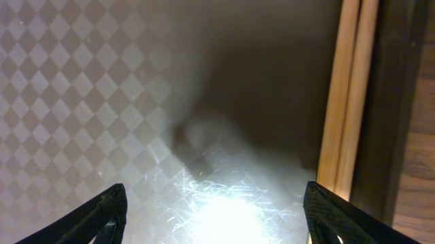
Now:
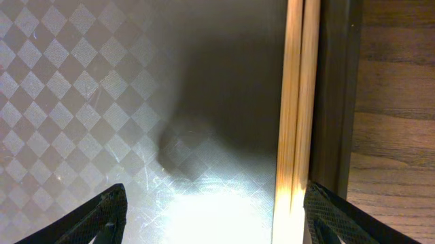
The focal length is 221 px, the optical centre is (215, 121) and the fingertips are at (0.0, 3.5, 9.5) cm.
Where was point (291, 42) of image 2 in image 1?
[343, 52]
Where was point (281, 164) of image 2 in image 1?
[321, 179]
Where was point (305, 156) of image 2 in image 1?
[348, 173]
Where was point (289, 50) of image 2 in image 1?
[340, 60]
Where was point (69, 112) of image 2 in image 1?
[114, 113]
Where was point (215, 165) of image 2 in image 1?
[253, 174]
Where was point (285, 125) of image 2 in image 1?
[329, 138]
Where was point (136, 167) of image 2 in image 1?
[175, 170]
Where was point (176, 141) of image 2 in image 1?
[216, 148]
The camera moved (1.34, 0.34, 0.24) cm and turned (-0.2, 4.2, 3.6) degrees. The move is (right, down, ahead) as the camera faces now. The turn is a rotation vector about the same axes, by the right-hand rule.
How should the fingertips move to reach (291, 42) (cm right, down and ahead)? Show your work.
Match in image 1: (343, 52)
Lens distortion: small
With the camera's turn undone = (343, 52) rotated by (0.2, -4.2, -3.6) degrees = (318, 47)
Shift in x = 318 - 291 = 27 px
Pixels from centre = 318 - 215 = 103 px
Depth = (focal length × move right - pixels from centre × move ahead) / shift = (221 × 1.34 - 103 × 0.24) / 27 = (296.14 - 24.72) / 27 = 271.42 / 27 = 10.1 cm
Right of the camera = (x - centre x) × depth / focal length = (291 - 215) × 10.1 / 221 = 3.5 cm
Down from the camera = (y - centre y) × depth / focal length = (42 - 121) × 10.1 / 221 = -3.6 cm
Offset = (right, down, depth) - fingertips = (3.5, -3.6, 10.1) - (0.0, 3.5, 9.5) = (3.5, -7.1, 0.6) cm
Between the fingers? no
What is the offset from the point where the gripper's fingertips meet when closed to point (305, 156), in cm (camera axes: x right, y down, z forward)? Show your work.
Match in image 1: (348, 173)
Lens distortion: small
With the camera's turn undone = (348, 173) rotated by (0.2, -4.2, -3.6) degrees = (330, 163)
Shift in x = 330 - 305 = 25 px
Pixels from centre = 330 - 215 = 115 px
Depth = (focal length × move right - pixels from centre × move ahead) / shift = (221 × 1.34 - 115 × 0.24) / 25 = (296.14 - 27.6) / 25 = 268.54 / 25 = 10.7 cm
Right of the camera = (x - centre x) × depth / focal length = (305 - 215) × 10.7 / 221 = 4.4 cm
Down from the camera = (y - centre y) × depth / focal length = (156 - 121) × 10.7 / 221 = 1.7 cm
Offset = (right, down, depth) - fingertips = (4.4, 1.7, 10.7) - (0.0, 3.5, 9.5) = (4.4, -1.8, 1.2) cm
Between the fingers? no
